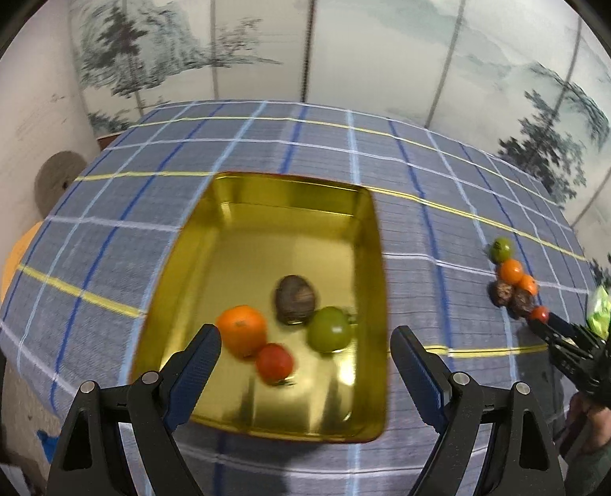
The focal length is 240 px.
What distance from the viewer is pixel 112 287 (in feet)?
0.672

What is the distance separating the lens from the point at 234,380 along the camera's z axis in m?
0.170

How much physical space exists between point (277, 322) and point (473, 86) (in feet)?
3.342

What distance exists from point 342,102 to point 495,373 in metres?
0.934

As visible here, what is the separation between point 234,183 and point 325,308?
6.77 inches

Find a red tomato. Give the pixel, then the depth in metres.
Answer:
[274,361], 0.160 metres

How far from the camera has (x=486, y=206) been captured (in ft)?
1.167

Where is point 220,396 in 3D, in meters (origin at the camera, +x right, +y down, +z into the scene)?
(-0.068, 0.118, 0.160)

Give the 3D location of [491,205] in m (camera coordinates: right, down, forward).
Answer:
(0.355, -0.087, 0.362)

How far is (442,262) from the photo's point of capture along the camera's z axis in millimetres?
264

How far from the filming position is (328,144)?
0.404m

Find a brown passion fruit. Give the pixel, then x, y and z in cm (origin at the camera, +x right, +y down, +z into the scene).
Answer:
(295, 298), at (-0.8, 4.0, 19.1)

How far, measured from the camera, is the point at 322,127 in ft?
1.469

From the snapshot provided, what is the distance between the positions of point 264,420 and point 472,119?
1.091 meters

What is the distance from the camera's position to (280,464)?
0.426 ft

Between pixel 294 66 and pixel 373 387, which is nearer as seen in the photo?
pixel 373 387

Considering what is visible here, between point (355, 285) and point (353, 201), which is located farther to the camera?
point (353, 201)

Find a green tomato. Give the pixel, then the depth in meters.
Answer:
[329, 329], 0.175 meters

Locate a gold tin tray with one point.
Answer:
(377, 269)

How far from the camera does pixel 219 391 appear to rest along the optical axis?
163 mm

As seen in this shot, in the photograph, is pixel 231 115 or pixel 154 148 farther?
pixel 231 115
